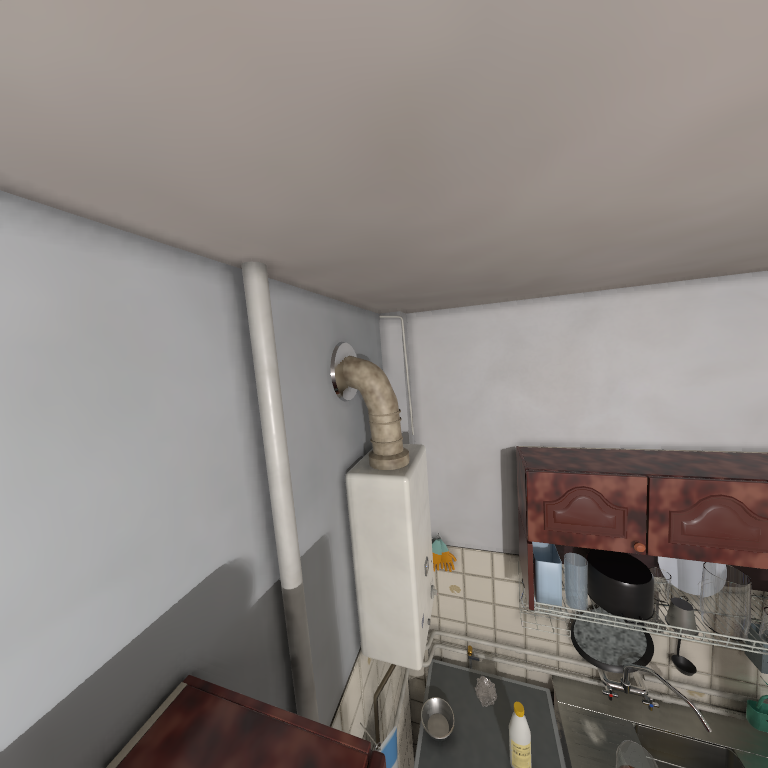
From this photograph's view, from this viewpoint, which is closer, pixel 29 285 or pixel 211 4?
pixel 211 4

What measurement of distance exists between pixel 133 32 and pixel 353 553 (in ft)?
3.86

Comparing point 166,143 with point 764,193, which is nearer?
point 166,143

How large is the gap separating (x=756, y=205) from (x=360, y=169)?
67.9 cm

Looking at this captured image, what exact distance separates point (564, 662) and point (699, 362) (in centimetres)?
160.1

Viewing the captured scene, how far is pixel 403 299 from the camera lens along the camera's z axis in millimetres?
1109

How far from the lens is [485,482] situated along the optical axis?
1.51 metres

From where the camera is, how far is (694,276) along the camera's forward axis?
3.597 ft

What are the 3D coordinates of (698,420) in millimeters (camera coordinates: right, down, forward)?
(1317, 153, 1210)

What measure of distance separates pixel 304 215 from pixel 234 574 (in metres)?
0.65

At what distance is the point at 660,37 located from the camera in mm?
197

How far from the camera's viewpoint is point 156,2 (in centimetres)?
15.7

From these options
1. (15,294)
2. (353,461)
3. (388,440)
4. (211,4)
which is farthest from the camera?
(353,461)

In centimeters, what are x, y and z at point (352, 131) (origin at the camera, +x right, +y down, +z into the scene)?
(-2.8, -22.6, 25.8)

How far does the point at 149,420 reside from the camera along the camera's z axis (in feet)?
1.40

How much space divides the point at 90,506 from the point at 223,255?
0.43 m

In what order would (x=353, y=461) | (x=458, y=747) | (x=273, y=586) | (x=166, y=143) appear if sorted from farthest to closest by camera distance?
(x=458, y=747), (x=353, y=461), (x=273, y=586), (x=166, y=143)

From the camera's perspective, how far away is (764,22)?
192mm

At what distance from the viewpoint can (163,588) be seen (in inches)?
17.20

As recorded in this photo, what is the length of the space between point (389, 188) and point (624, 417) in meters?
1.47

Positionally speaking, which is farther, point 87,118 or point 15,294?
point 15,294

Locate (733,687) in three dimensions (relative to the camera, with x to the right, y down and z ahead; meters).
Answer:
(1.551, 1.347, 1.283)

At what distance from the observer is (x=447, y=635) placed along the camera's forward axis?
1.65 meters
